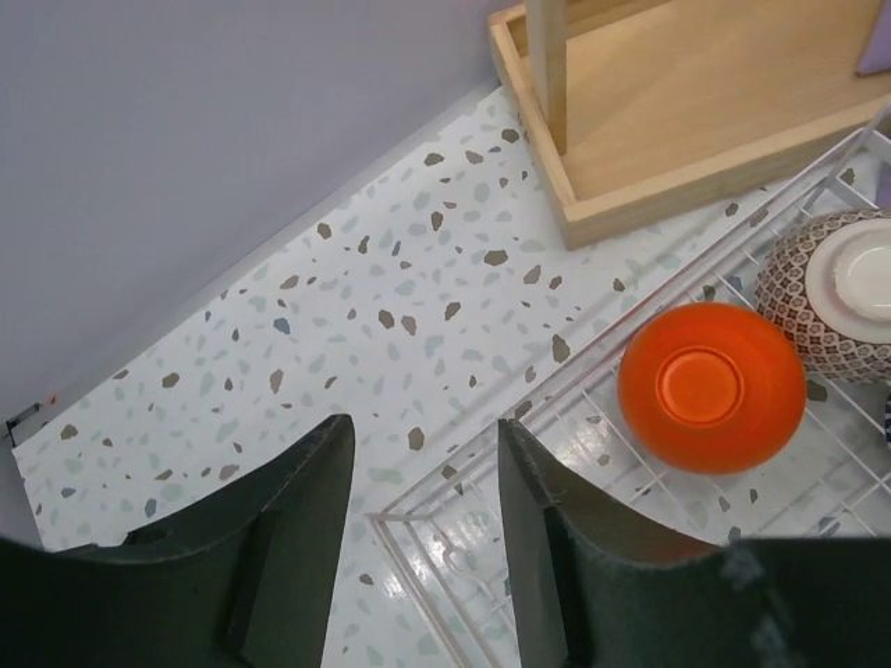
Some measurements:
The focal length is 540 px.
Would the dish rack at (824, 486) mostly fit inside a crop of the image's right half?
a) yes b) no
a
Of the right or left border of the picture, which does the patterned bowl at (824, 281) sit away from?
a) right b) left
b
